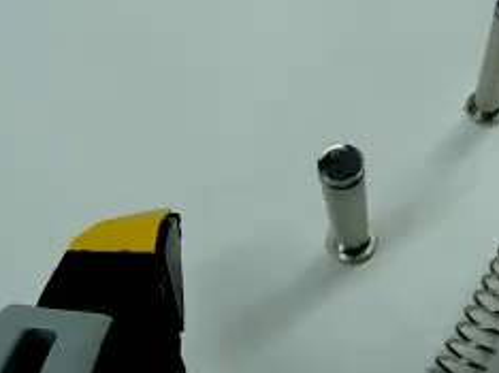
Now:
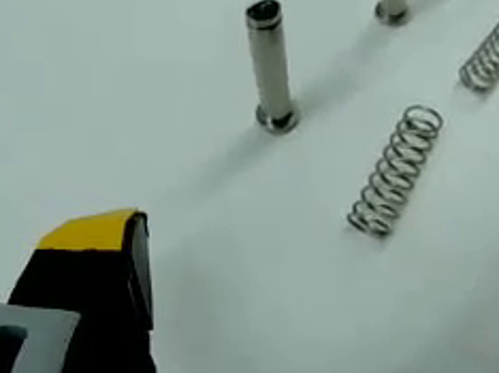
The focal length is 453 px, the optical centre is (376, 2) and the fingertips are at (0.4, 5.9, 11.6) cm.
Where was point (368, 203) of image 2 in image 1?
[455, 353]
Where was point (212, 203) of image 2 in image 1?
[275, 343]
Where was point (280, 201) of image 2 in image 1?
[354, 346]
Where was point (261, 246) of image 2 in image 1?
out of view
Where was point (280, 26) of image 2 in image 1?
[361, 182]
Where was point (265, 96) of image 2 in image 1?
[337, 228]
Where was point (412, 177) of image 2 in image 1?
out of view
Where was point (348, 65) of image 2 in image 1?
[434, 174]
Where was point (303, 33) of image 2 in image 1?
[381, 132]
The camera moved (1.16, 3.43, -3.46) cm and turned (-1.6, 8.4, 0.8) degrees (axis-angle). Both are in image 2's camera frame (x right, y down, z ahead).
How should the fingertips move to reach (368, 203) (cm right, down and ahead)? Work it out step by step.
Match in image 1: (455, 353)
Lens distortion: too large to triangulate
Estimated depth ≈ 15.2 cm
Right of the camera ≈ -0.3 cm
Down from the camera ≈ 7.3 cm
From the fingertips = (right, down, depth) - fingertips = (-0.3, 7.3, 15.2) - (0.4, 5.9, 11.6) = (-0.7, 1.4, 3.6) cm
Between the fingers? no
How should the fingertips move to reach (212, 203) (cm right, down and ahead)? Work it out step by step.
Match in image 1: (275, 343)
Lens distortion: too large to triangulate
Estimated depth ≈ 14.5 cm
Right of the camera ≈ -6.0 cm
Down from the camera ≈ 7.3 cm
From the fingertips = (right, down, depth) - fingertips = (-6.0, 7.3, 14.5) - (0.4, 5.9, 11.6) = (-6.4, 1.4, 2.9) cm
Between the fingers? no
